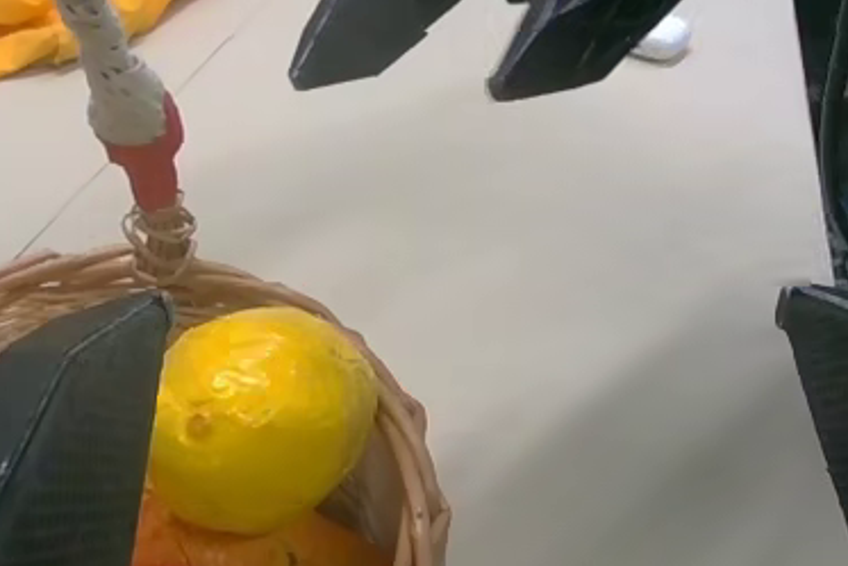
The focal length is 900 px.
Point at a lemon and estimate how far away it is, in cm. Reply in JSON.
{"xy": [267, 392], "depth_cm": 21.7}
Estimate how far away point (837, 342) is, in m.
0.091
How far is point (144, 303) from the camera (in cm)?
9.7
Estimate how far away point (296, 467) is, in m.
0.217
